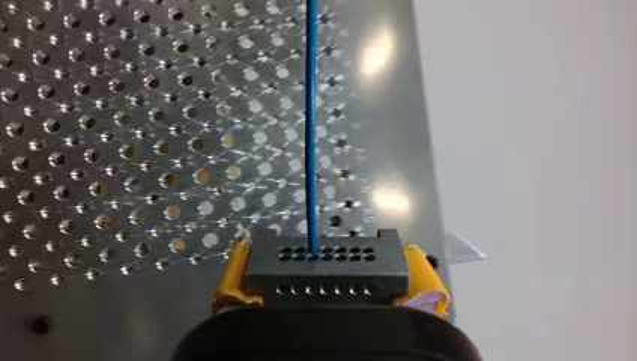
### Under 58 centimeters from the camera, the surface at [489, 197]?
yes

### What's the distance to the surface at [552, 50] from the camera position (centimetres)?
32.4

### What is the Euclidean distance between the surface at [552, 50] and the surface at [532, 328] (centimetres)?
20.0

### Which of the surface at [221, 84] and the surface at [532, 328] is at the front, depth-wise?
surface at [221, 84]

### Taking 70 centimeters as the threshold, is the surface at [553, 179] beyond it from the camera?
no

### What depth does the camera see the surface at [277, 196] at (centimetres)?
28.6

